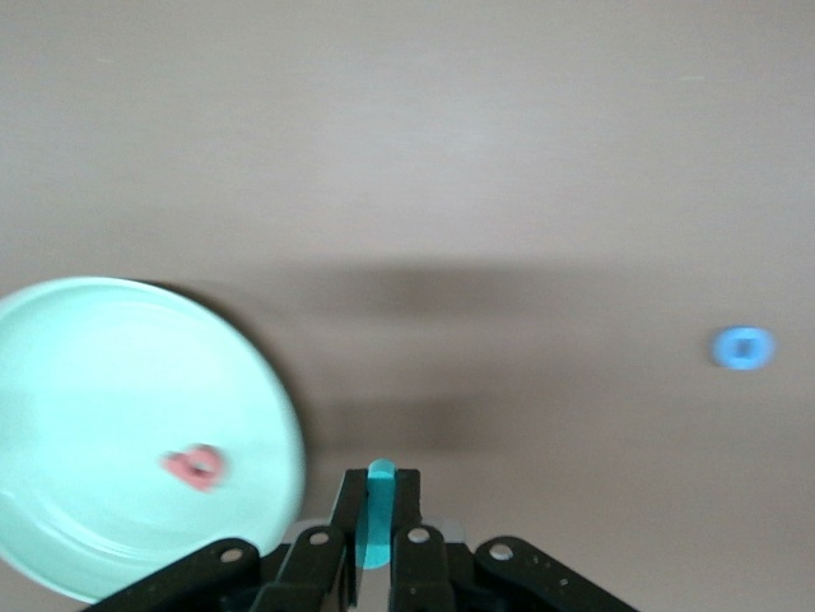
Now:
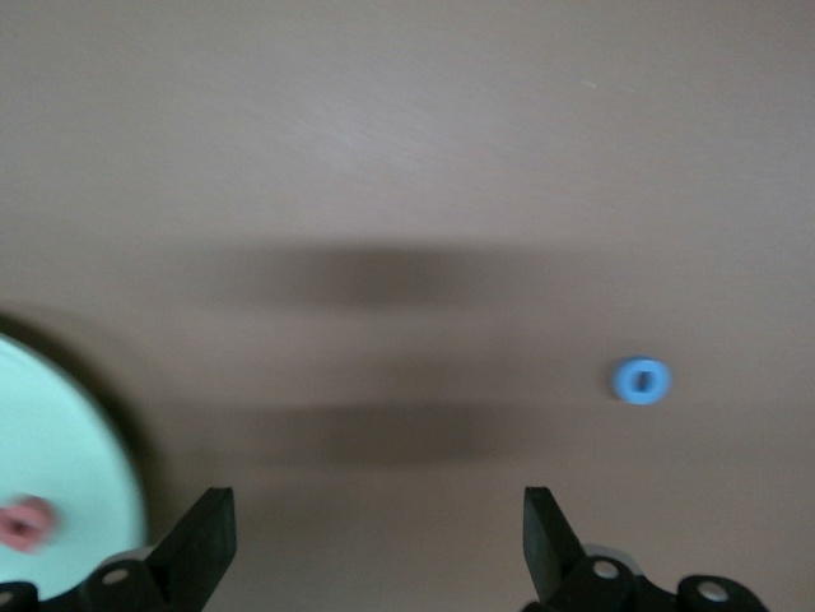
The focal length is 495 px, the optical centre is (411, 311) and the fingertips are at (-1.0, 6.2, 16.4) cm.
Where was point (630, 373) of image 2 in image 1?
[730, 341]
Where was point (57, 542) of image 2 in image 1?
[227, 485]
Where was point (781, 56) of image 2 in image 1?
out of view
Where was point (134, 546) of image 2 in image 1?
[293, 493]
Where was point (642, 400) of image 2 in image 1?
[745, 366]
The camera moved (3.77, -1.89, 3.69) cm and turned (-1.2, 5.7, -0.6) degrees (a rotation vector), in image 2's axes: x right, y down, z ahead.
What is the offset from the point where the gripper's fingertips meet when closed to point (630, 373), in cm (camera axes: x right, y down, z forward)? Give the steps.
Same point in image 1: (730, 341)
Lens distortion: small
Corrected for the turn = (730, 341) rotated by (1.2, -5.7, 0.6) degrees = (664, 332)
Disparity in y = 332 − 373 = -41 px
Pixels from centre = 332 − 311 = 21 px
Depth = (focal length × move down − pixels from centre × move ahead) ÷ disparity = (495 × (-1.89) − 21 × 3.69) ÷ (-41) = (-935.55 − 77.49) ÷ (-41) = -1013.04 ÷ (-41) = 24.7 cm
Right of the camera = (x − centre x) × depth ÷ focal length = (630 − 411) × 24.7 ÷ 495 = 10.9 cm
Down from the camera = (y − centre y) × depth ÷ focal length = (373 − 311) × 24.7 ÷ 495 = 3.1 cm
Offset = (right, down, depth) − fingertips = (10.9, 3.1, 24.7) − (-1.0, 6.2, 16.4) = (11.9, -3.1, 8.3) cm
Between the fingers? no
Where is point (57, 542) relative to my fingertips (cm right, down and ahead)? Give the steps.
Same point in image 1: (227, 485)
Lens distortion: small
Corrected for the turn = (227, 485) rotated by (1.2, -5.7, 0.6) degrees = (168, 478)
Disparity in x = 168 − 57 = 111 px
Pixels from centre = 168 − 411 = -243 px
Depth = (focal length × move right − pixels from centre × move ahead) ÷ disparity = (495 × 3.77 − (-243) × 3.69) ÷ 111 = (1866.15 − (-896.67)) ÷ 111 = 2762.82 ÷ 111 = 24.9 cm
Right of the camera ≈ -18.0 cm
Down from the camera ≈ 11.8 cm
Offset = (right, down, depth) − fingertips = (-18.0, 11.8, 24.9) − (-1.0, 6.2, 16.4) = (-17.0, 5.6, 8.5) cm
Between the fingers? no
